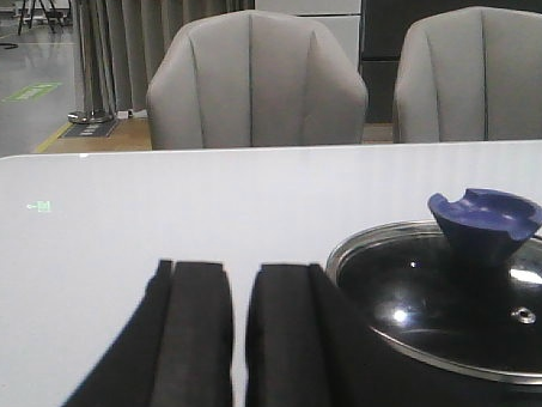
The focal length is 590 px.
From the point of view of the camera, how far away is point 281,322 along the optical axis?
98 millimetres

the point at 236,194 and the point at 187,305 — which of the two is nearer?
the point at 187,305

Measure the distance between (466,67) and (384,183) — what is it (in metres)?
0.697

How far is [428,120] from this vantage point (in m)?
1.284

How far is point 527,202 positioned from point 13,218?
21.19 inches

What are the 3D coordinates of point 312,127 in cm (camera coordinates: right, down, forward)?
(9.4, -17.0, 131.2)

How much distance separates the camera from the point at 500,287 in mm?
333

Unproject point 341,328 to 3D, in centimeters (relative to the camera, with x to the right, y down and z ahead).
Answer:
(1.1, 1.9, 9.3)

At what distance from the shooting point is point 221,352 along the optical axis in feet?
0.298

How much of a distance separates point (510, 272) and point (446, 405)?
0.292 metres

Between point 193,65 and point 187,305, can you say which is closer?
point 187,305

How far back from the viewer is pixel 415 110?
1246mm

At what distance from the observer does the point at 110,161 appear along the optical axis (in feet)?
2.760

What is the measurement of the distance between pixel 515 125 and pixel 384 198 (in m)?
0.768

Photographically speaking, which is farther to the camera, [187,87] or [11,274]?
[187,87]

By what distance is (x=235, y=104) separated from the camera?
1.334 m

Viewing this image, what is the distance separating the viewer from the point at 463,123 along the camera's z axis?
1346 millimetres
